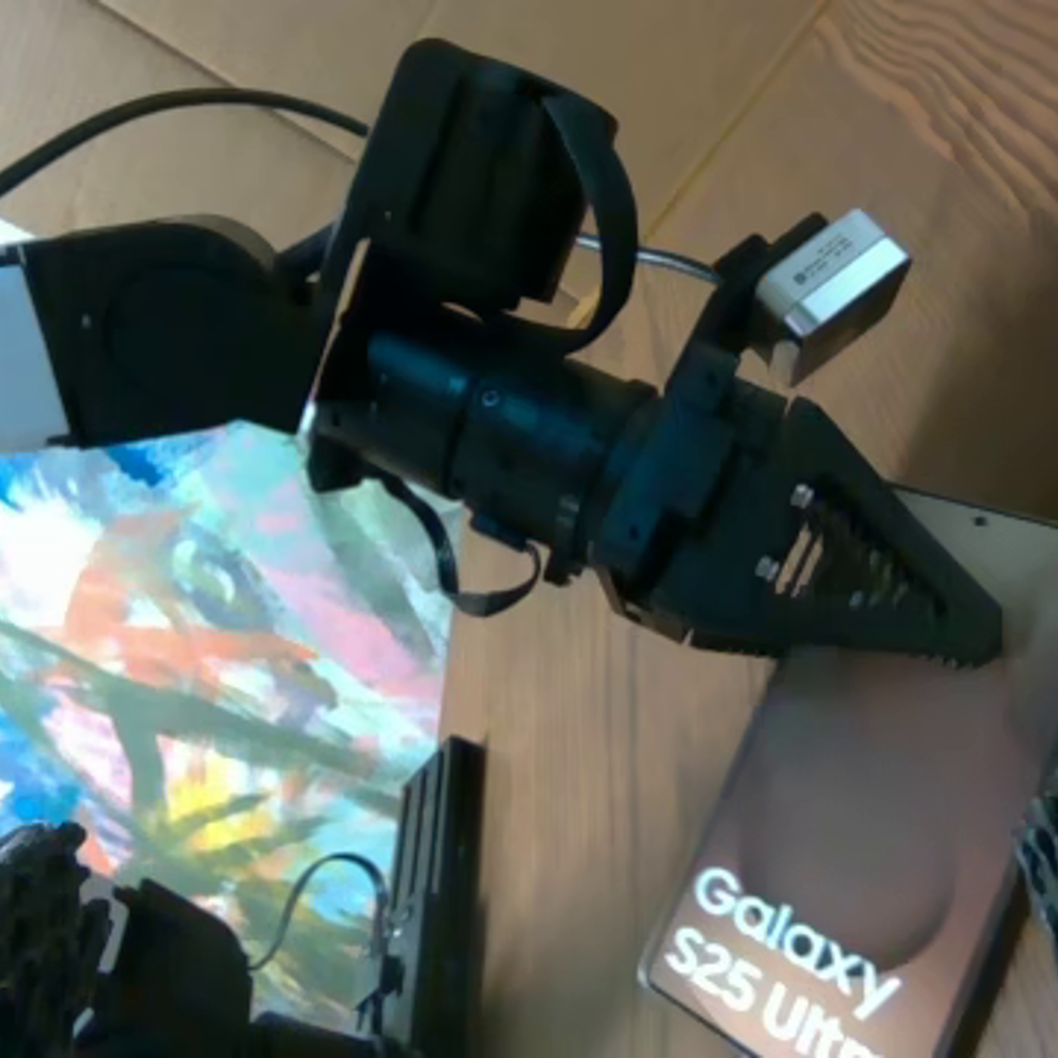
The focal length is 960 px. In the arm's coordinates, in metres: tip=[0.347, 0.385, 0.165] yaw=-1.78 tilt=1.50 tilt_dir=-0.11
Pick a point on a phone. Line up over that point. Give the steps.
Phone: at (830, 936)
Where the gripper would land: right of the image
Error right in the image ~ -0.074 m
Error up in the image ~ 0.098 m
Image right, in the arm's axes = (cos(yaw), sin(yaw)) = (cos(-1.78), sin(-1.78)) = (-0.208, -0.978)
Image up, in the arm's axes = (-sin(yaw), cos(yaw)) = (0.978, -0.208)
Move = error right * image right + error up * image up = -0.074 * (-0.208, -0.978) + 0.098 * (0.978, -0.208) = (0.111, 0.052) m
Goal = tip + move = (0.347, 0.385) + (0.111, 0.052) = (0.458, 0.437) m
Length of the move = sqrt(0.111**2 + 0.052**2) = 0.123 m
Lined up before the move (within 0.02 m)? 0.123 >= 0.02, so no
